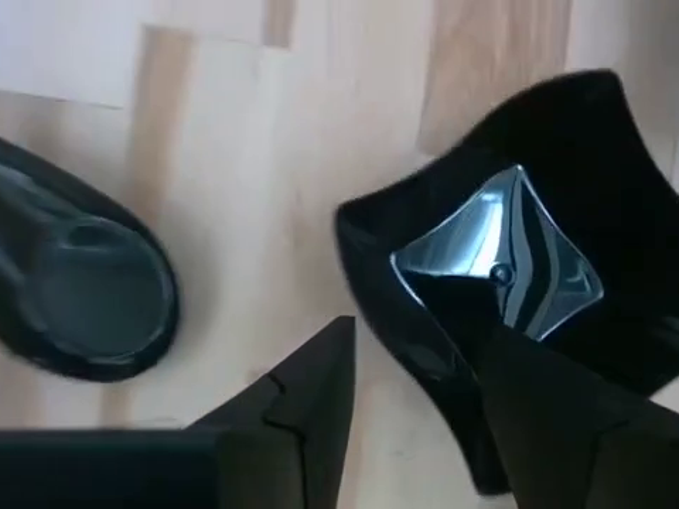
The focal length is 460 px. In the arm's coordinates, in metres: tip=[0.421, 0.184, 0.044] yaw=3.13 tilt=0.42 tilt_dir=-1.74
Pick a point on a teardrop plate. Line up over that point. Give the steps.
Teardrop plate: pixel (61, 283)
Spot straight below the gripper: (415, 333)
Offset right in the picture: about -0.095 m
Offset up in the picture: about 0.012 m
Picture right, in the arm's axes = (cos(yaw), sin(yaw)) = (cos(3.13), sin(3.13)) = (-1.000, 0.012)
Picture up, in the arm's axes = (-sin(yaw), cos(yaw)) = (-0.012, -1.000)
Move = offset right * picture right + offset up * picture up = -0.095 * (-1.000, 0.012) + 0.012 * (-0.012, -1.000) = (0.095, -0.013) m
New position = tip + move = (0.421, 0.184) + (0.095, -0.013) = (0.516, 0.171) m
Distance to move = sqrt(0.095^2 + (-0.013)^2) = 0.096 m
Already lined up (within 0.02 m)? 0.096 >= 0.02, so no
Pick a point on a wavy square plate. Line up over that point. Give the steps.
Wavy square plate: pixel (541, 269)
Spot straight below the gripper: (415, 333)
Offset right in the picture: about 0.036 m
Offset up in the picture: about 0.016 m
Picture right, in the arm's axes = (cos(yaw), sin(yaw)) = (cos(3.13), sin(3.13)) = (-1.000, 0.012)
Picture up, in the arm's axes = (-sin(yaw), cos(yaw)) = (-0.012, -1.000)
Move = offset right * picture right + offset up * picture up = 0.036 * (-1.000, 0.012) + 0.016 * (-0.012, -1.000) = (-0.036, -0.016) m
New position = tip + move = (0.421, 0.184) + (-0.036, -0.016) = (0.385, 0.168) m
Distance to move = sqrt((-0.036)^2 + (-0.016)^2) = 0.039 m
Already lined up (within 0.02 m)? 0.039 >= 0.02, so no
